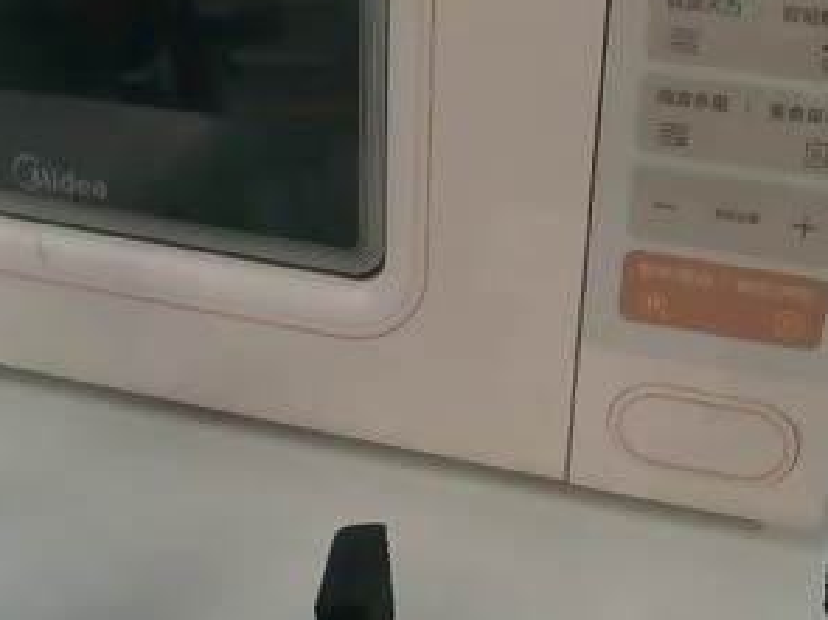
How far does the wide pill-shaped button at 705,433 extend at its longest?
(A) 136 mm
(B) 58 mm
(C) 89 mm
B

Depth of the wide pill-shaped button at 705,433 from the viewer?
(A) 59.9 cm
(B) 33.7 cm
B

